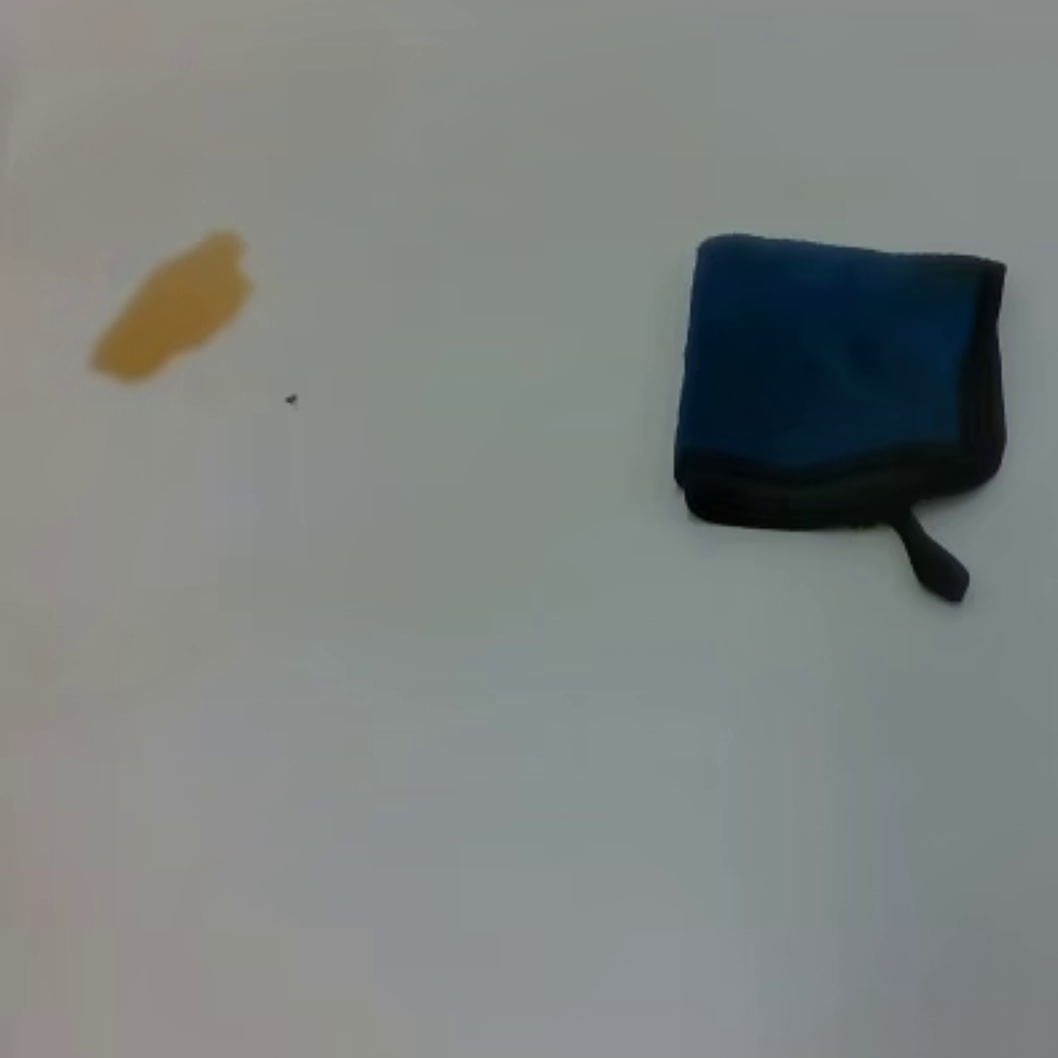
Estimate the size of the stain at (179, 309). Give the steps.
Real size ≈ 7.3 cm
Edge pixels: (113, 376), (242, 247)
Size in pixels = sqrt((242 - 113)^2 + (376 - 247)^2) = 182 px
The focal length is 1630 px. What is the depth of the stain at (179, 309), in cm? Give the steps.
Distance from the camera = focal length * real size / size in pixels = 1630 * 7.3 / 182 = 65.4 cm
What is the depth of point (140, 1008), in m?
0.49
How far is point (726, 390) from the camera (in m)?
0.58
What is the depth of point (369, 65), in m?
0.70
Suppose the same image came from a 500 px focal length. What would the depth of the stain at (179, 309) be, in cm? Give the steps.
Distance from the camera = focal length * real size / size in pixels = 500 * 7.3 / 182 = 20.1 cm
